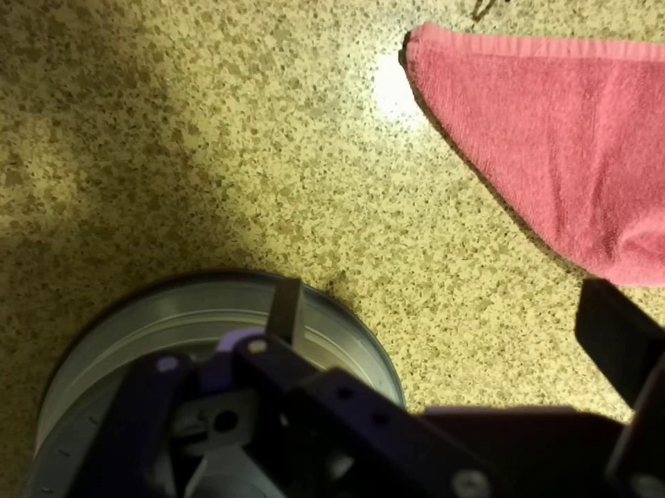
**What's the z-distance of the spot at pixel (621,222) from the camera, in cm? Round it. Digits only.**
33

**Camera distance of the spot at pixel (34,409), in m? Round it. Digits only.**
0.36

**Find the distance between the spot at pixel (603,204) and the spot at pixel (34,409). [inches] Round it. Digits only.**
16

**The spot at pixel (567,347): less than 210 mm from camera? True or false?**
false

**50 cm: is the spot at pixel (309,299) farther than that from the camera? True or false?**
false

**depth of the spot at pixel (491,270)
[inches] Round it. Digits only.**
15

